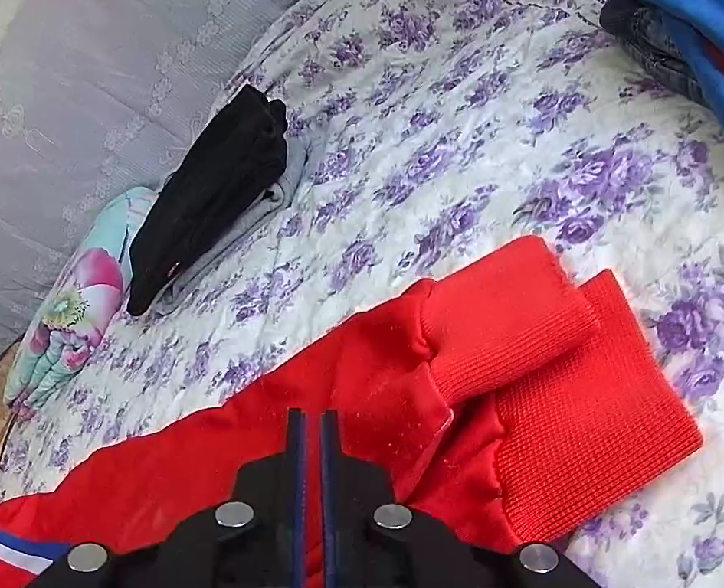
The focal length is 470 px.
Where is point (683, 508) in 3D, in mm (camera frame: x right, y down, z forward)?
(80, 51, 87)

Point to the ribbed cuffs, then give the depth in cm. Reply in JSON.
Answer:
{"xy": [578, 387], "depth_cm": 12.0}

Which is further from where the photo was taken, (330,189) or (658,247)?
(330,189)

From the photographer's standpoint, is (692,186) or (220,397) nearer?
(692,186)

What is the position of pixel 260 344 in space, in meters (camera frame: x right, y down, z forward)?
(-0.070, 0.035, 0.321)

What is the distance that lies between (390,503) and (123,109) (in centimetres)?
99.2

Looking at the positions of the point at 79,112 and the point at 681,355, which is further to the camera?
the point at 79,112

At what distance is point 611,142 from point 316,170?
1.131 ft

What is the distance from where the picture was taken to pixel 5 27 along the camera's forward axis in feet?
2.244

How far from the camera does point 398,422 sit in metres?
0.136

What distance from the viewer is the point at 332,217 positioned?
0.384m

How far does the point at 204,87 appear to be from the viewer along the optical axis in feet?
2.625

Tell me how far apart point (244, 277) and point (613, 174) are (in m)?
0.333

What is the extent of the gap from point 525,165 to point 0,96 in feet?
3.639

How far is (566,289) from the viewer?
136mm

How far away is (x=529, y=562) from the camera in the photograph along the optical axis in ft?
0.210

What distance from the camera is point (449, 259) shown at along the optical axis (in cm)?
23.3

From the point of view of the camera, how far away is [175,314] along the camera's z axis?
20.37 inches
